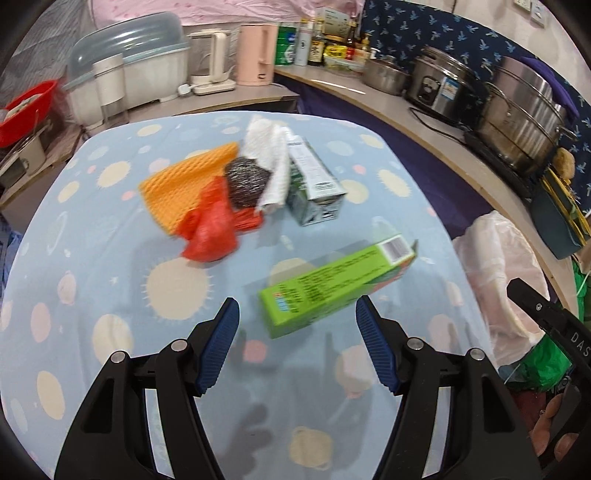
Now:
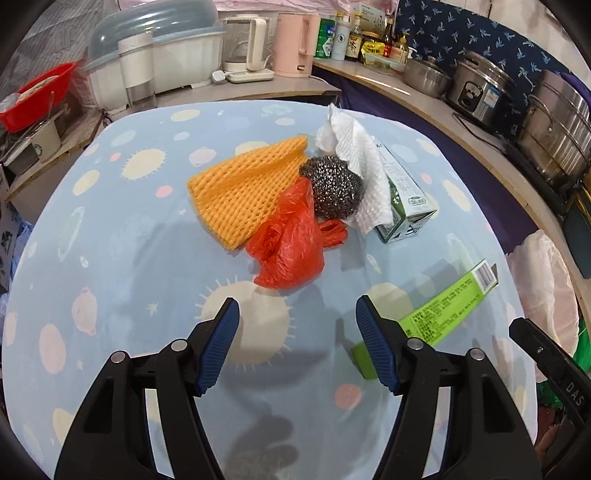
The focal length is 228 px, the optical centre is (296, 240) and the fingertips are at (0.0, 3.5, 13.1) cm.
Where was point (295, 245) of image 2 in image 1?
[208, 227]
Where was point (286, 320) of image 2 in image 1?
[205, 286]
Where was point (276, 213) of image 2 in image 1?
[199, 204]
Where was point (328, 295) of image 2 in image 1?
[242, 267]
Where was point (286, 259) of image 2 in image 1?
[201, 237]
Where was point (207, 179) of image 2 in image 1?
[152, 183]
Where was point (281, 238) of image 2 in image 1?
[198, 222]
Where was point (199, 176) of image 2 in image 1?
[146, 181]
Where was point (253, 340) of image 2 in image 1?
[181, 301]
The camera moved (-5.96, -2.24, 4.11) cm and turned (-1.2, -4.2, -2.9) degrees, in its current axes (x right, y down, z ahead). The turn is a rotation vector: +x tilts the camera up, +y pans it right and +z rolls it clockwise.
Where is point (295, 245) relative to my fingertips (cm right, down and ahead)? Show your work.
Same point in image 1: (208, 227)
Lens distortion: small
Corrected for the turn = (208, 227) rotated by (1.2, 4.2, 2.9) degrees = (227, 219)
Disparity in x = 227 - 295 = -68 px
Pixels from centre = 227 - 296 = -69 px
Depth = (focal length * move right - pixels from centre * move ahead) / disparity = (228 * (-5.96) - (-69) * 4.11) / (-68) = (-1358.88 - (-283.59)) / (-68) = -1075.29 / (-68) = 15.8 cm
Right of the camera = (x - centre x) * depth / focal length = (295 - 296) * 15.8 / 228 = -0.1 cm
Down from the camera = (y - centre y) * depth / focal length = (245 - 240) * 15.8 / 228 = 0.3 cm
From the fingertips = (right, down, depth) - fingertips = (-0.1, 0.3, 15.8) - (0.0, 3.5, 13.1) = (-0.1, -3.2, 2.7) cm
Would closing now pinch that exact spot? no
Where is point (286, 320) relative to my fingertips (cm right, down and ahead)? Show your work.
Same point in image 1: (205, 286)
Lens distortion: too large to triangulate
Estimated depth ~ 15.1 cm
Right of the camera ~ -0.7 cm
Down from the camera ~ 5.6 cm
From the fingertips = (right, down, depth) - fingertips = (-0.7, 5.6, 15.1) - (0.0, 3.5, 13.1) = (-0.7, 2.1, 2.0) cm
Would closing now pinch that exact spot? no
